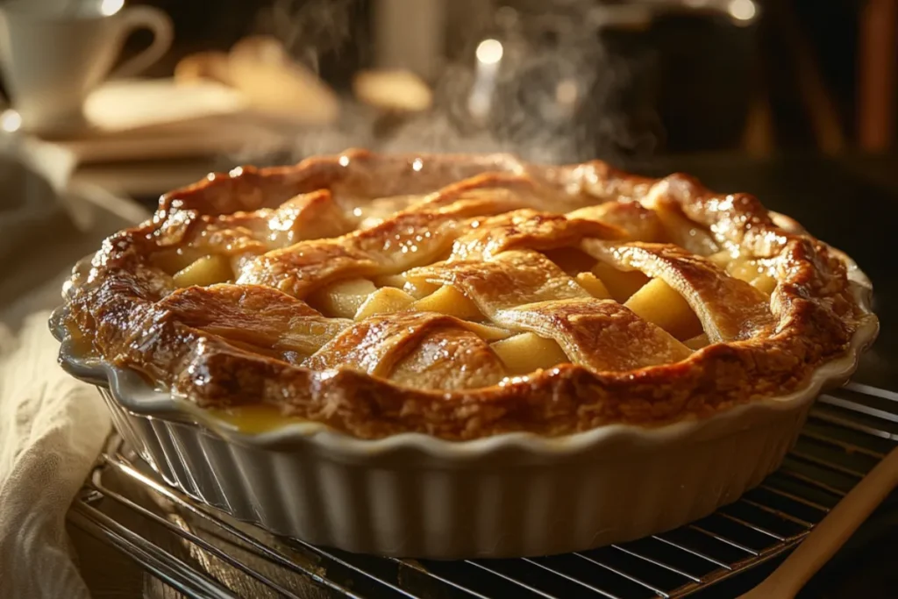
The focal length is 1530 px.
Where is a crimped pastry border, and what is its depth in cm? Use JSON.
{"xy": [531, 396], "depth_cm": 47.7}
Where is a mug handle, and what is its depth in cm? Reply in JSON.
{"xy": [158, 38], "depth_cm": 97.5}
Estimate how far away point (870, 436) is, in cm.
58.9
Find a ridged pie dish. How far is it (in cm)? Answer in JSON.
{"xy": [459, 351], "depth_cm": 49.8}
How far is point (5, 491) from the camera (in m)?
0.509
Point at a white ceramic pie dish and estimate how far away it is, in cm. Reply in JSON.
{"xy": [465, 473], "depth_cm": 48.0}
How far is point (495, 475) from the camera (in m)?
0.482
